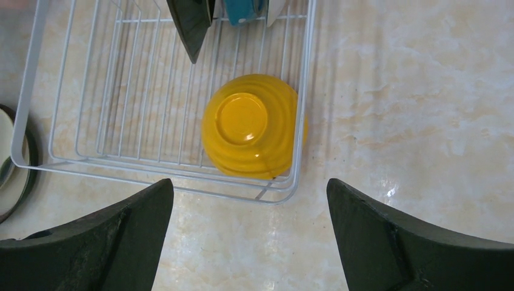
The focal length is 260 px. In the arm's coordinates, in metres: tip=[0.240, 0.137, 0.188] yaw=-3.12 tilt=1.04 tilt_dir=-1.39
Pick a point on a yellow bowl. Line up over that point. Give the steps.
Yellow bowl: at (250, 110)
Spot straight below the gripper: (283, 185)
Error right in the picture ~ -0.027 m
Error up in the picture ~ 0.073 m
Picture right, in the arm's axes = (cos(yaw), sin(yaw)) = (cos(-3.12), sin(-3.12)) = (-1.000, -0.022)
Picture up, in the arm's axes = (-sin(yaw), cos(yaw)) = (0.022, -1.000)
Move = error right * picture right + error up * picture up = -0.027 * (-1.000, -0.022) + 0.073 * (0.022, -1.000) = (0.029, -0.072) m
New position = tip + move = (0.240, 0.137) + (0.029, -0.072) = (0.269, 0.065) m
Distance to move = sqrt(0.029**2 + (-0.072)**2) = 0.078 m
Lined up already (within 0.02 m)? 0.078 >= 0.02, so no
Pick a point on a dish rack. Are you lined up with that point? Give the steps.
Dish rack: at (134, 92)
Spot straight below the gripper: (283, 185)
Error right in the picture ~ -0.225 m
Error up in the picture ~ 0.135 m
Picture right, in the arm's axes = (cos(yaw), sin(yaw)) = (cos(-3.12), sin(-3.12)) = (-1.000, -0.022)
Picture up, in the arm's axes = (-sin(yaw), cos(yaw)) = (0.022, -1.000)
Move = error right * picture right + error up * picture up = -0.225 * (-1.000, -0.022) + 0.135 * (0.022, -1.000) = (0.228, -0.130) m
New position = tip + move = (0.240, 0.137) + (0.228, -0.130) = (0.468, 0.007) m
Distance to move = sqrt(0.228**2 + (-0.130)**2) = 0.262 m
Lined up (within 0.02 m)? 0.262 >= 0.02, so no
